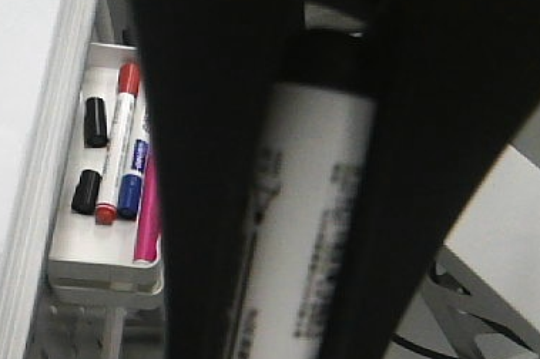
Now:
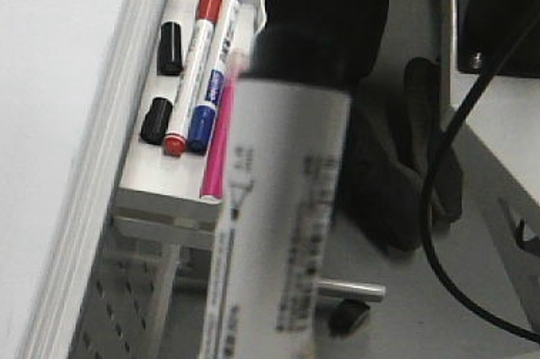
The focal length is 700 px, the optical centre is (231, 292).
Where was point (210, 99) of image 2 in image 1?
[136, 167]
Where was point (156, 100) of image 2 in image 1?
[84, 172]
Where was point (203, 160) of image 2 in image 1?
[134, 226]
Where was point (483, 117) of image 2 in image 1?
hidden
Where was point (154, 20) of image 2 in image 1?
[68, 116]
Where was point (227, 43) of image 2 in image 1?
[148, 113]
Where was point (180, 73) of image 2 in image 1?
[106, 145]
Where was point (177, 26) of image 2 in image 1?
[100, 100]
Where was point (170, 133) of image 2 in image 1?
[100, 203]
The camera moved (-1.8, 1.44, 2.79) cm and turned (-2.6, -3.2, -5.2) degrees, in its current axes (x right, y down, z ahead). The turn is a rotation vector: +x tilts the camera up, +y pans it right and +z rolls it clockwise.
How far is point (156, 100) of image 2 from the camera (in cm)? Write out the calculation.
In image 1: (84, 172)
Lens distortion: small
With the camera's turn undone = (84, 172) rotated by (2.6, 3.2, 5.2) degrees = (136, 129)
Parallax in y = 129 - 100 = 29 px
Pixels from centre = 129 - 292 = -163 px
Depth = (focal length * move down - pixels from centre * move ahead) / parallax = (700 * 1.44 - (-163) * 2.79) / 29 = (1008 - (-454.77)) / 29 = 1462.77 / 29 = 50.4 cm
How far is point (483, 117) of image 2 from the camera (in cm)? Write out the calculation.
In image 1: hidden, so can't triangulate
Depth by eye ≈ 42.3 cm
